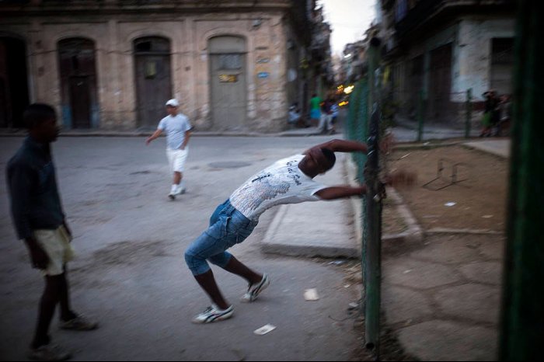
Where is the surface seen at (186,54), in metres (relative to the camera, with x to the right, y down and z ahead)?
(-3.91, -5.80, 21.88)

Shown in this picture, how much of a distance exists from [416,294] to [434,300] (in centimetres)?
17

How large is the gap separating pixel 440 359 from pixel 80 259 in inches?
158

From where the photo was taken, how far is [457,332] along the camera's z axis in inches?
130

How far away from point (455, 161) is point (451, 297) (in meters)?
6.75

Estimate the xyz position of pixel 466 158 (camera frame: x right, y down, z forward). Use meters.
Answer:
(4.20, -0.48, 10.29)

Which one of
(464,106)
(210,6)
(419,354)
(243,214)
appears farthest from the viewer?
(210,6)

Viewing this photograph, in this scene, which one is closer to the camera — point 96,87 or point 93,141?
point 93,141

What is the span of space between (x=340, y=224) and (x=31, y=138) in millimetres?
3956

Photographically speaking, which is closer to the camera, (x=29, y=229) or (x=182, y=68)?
(x=29, y=229)

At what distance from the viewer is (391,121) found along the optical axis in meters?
8.83

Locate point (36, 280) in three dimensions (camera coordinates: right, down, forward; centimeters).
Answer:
(-233, 99, 470)

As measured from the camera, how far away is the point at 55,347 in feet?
10.6

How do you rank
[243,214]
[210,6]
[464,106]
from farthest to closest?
[210,6] → [464,106] → [243,214]

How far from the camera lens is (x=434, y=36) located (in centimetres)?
2292

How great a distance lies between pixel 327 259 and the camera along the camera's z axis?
17.1 ft

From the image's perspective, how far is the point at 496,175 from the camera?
8391mm

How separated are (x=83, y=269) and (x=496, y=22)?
62.8 feet

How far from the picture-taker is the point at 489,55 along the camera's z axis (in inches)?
758

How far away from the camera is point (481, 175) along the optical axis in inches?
336

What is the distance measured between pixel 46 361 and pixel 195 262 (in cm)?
120

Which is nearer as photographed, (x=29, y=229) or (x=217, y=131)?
(x=29, y=229)

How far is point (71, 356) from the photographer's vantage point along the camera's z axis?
3.24m
